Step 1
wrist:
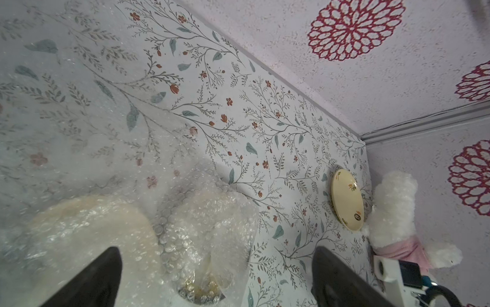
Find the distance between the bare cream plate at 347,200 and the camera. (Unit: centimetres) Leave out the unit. 58.1
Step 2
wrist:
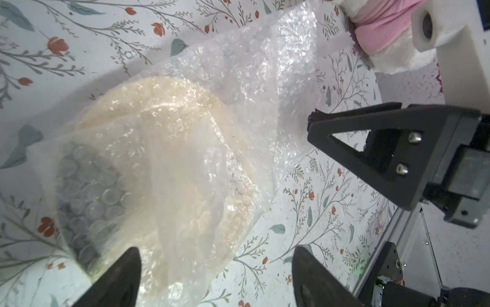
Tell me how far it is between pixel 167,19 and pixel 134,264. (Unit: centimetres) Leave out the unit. 17.8
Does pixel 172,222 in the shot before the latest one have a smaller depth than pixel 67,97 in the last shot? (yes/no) no
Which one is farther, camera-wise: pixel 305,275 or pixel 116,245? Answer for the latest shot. pixel 116,245
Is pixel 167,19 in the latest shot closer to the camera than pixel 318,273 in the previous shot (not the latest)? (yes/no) no
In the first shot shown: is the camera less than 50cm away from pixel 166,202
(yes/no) yes
